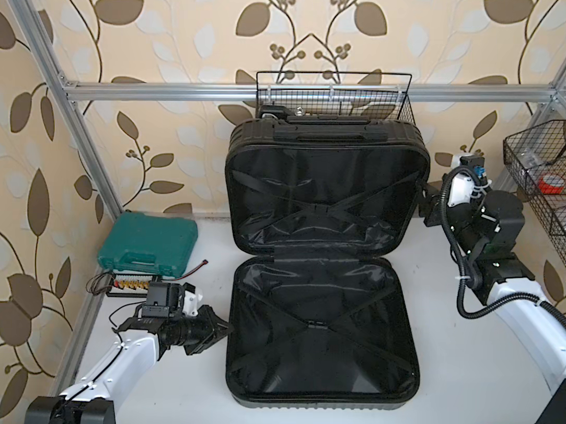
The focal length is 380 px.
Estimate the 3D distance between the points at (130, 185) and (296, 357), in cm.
74.3
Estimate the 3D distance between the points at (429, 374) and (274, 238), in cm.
51.5
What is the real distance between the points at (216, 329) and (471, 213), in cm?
52.3
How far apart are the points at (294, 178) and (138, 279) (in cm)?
52.1
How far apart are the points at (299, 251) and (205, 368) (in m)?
0.39
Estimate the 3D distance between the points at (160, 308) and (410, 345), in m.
0.53
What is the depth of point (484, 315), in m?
0.57
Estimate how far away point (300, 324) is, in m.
0.89
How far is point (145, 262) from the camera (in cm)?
110.5
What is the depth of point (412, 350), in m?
0.84
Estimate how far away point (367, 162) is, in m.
0.88
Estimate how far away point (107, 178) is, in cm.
117.1
